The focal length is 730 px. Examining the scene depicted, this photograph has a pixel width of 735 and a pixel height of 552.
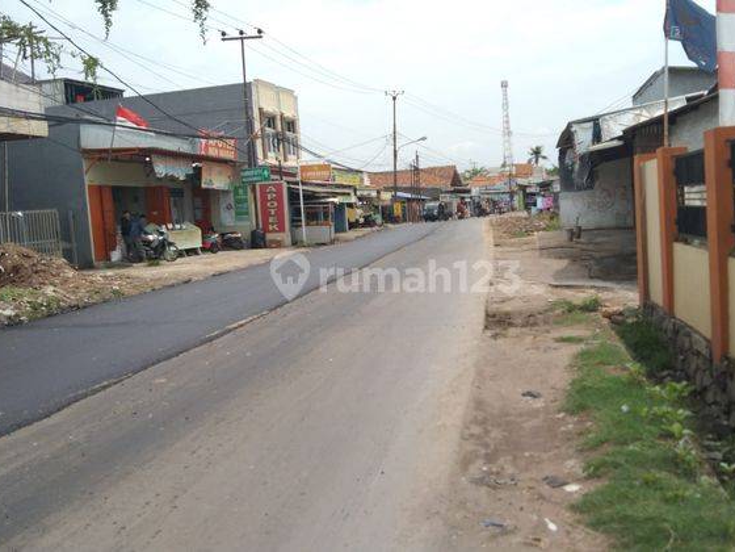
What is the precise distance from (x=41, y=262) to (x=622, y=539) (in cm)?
1792

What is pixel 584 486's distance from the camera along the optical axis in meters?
4.71

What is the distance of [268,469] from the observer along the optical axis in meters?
5.28

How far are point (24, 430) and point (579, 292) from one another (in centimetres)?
972

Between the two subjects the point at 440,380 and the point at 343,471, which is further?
the point at 440,380

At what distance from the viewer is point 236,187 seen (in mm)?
36111

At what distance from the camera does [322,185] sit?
44.7 meters

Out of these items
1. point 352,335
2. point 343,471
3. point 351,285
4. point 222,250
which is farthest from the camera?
point 222,250

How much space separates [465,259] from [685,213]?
14.7 metres

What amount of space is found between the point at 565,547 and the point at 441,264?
55.9 ft

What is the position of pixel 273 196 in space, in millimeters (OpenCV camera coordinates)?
(-4543, -3854, 35760)

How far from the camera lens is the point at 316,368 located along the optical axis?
850 cm

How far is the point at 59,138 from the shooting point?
2580 cm

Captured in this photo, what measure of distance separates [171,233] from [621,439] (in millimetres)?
26249

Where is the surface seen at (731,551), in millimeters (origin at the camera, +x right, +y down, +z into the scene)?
(1833, 1384, 3621)

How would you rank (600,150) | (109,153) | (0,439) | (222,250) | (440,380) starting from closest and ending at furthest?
(0,439) < (440,380) < (600,150) < (109,153) < (222,250)

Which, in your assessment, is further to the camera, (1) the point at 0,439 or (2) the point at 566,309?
(2) the point at 566,309

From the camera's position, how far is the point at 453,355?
29.3 feet

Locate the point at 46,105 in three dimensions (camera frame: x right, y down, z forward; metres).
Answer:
(-16.36, -8.68, 38.05)

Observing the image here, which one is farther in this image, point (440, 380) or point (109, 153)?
point (109, 153)

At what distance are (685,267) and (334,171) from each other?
4064 cm

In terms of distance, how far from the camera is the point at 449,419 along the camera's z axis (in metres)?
6.38

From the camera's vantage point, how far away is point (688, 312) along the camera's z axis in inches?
297
